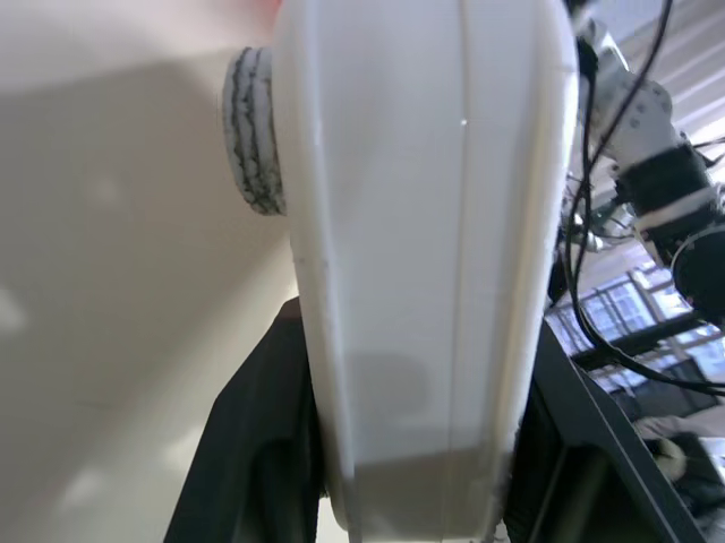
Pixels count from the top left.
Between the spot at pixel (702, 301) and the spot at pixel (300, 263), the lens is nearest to the spot at pixel (300, 263).
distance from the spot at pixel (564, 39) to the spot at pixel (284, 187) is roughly four centimetres
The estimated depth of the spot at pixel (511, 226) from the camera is six centimetres.
